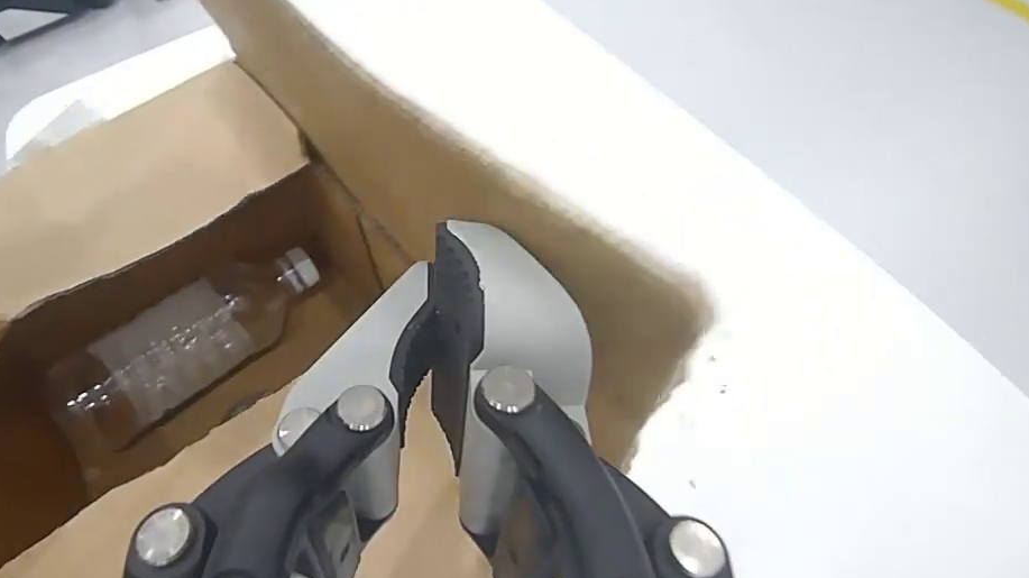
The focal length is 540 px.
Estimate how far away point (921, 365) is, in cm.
32.7
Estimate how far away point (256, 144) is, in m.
0.268
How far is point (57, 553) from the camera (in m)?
0.201
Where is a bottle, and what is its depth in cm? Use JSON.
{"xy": [150, 366], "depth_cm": 33.6}
